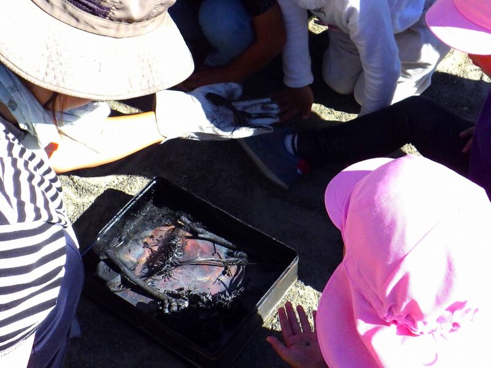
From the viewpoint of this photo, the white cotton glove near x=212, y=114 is 1.368 meters away.
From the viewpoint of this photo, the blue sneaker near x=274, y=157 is 1.392 meters away.
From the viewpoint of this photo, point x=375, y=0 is 1.265 meters away.
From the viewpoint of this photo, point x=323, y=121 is 1.493 meters away.
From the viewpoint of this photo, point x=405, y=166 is 0.974 meters away.
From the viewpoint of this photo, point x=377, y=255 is 0.942 meters away.
